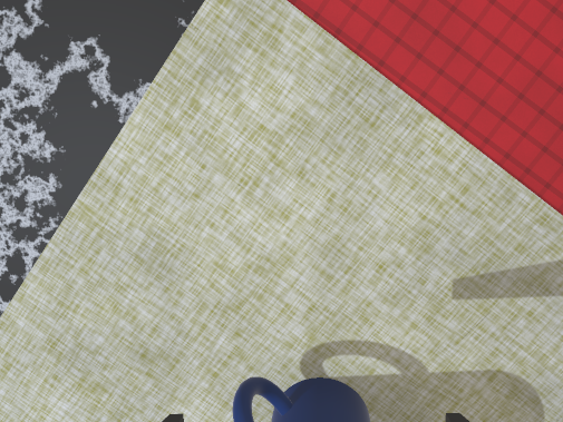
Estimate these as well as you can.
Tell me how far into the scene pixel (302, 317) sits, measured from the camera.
280 millimeters
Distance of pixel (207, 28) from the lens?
259 millimeters
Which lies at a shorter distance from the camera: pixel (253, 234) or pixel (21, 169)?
pixel (253, 234)
